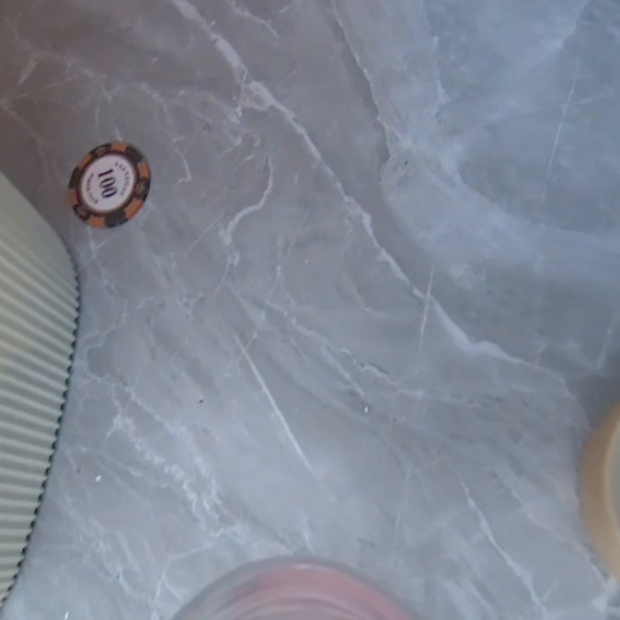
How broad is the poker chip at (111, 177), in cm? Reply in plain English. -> The span of the poker chip at (111, 177) from edge to edge is 4.0 centimeters.
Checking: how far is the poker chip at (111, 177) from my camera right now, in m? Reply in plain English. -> From the viewpoint of this photo, the poker chip at (111, 177) is 0.292 meters away.
